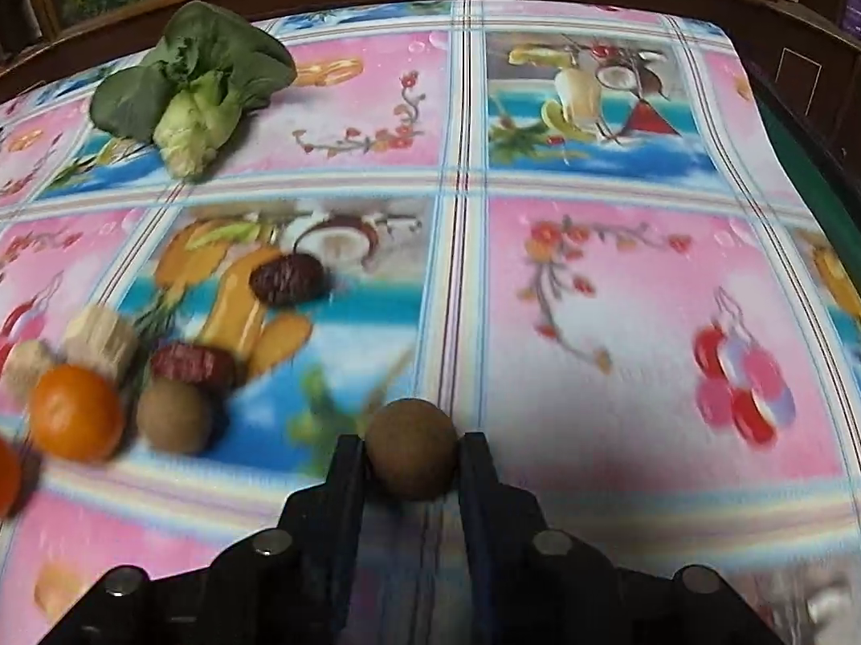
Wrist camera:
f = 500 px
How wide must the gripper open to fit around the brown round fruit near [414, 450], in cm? 2.0
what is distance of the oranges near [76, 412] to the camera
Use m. 0.111
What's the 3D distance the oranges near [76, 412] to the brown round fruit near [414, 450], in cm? 9.1
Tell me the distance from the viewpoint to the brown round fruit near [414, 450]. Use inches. 4.1
